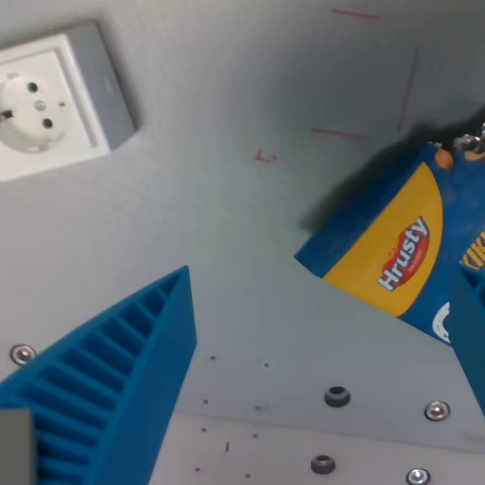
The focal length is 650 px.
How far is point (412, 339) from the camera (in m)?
0.426
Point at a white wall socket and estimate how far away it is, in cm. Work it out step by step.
Position in the image: (47, 108)
Edge pixels: (26, 43), (65, 165)
Apparent size = √((65 - 26)² + (165 - 43)²) = 128 px
True size ≈ 5.9 cm
Depth = focal length × true size / apparent size = 650 × 5.9 / 128 = 30.0 cm
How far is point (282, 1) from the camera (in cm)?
34.1
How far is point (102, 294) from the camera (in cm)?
41.6
